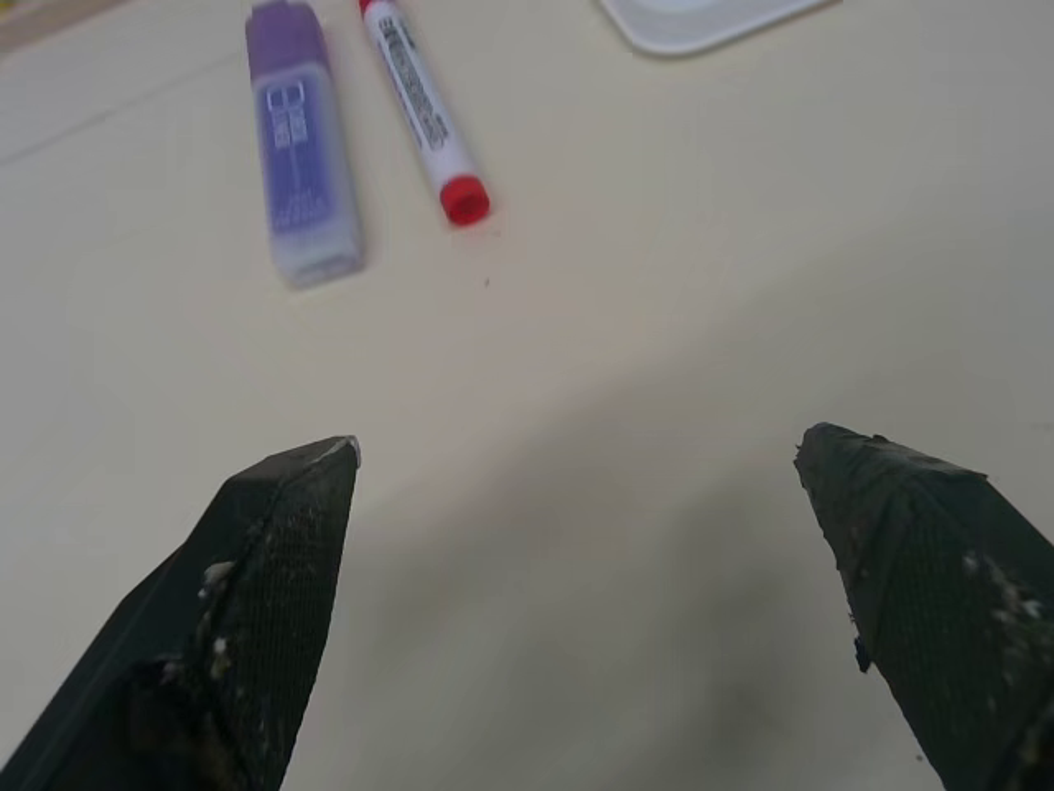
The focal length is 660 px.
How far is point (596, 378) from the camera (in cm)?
16.1
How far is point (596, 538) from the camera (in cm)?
13.7
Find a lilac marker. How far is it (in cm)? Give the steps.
Position in the image: (313, 213)
Edges: (259, 147), (342, 136)
Size in pixels = sqrt((342 - 259)^2 + (147 - 136)^2) = 84 px
Physical size ≈ 2.5 cm
Depth = focal length * physical size / size in pixels = 660 * 2.5 / 84 = 19.6 cm
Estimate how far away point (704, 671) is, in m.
0.12
